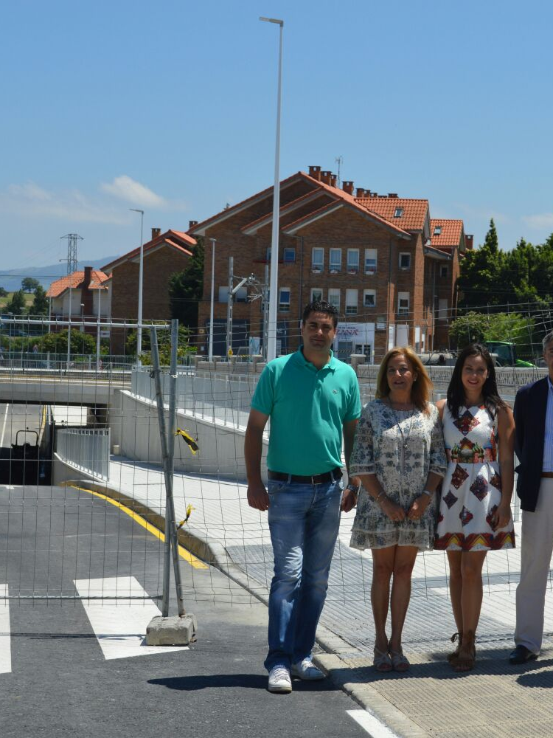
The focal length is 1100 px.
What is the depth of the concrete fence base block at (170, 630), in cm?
681.6
